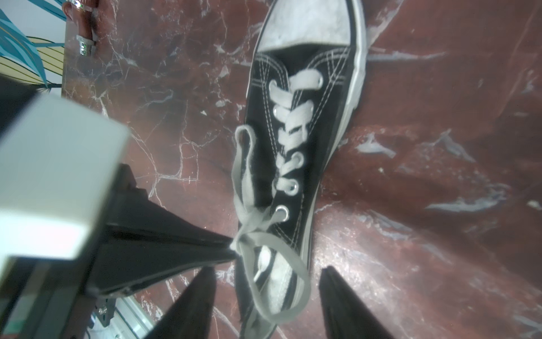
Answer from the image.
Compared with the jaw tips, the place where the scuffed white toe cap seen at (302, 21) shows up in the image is higher.
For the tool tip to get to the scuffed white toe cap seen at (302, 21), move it 22 millimetres to the right, 111 millimetres up and 88 millimetres forward.
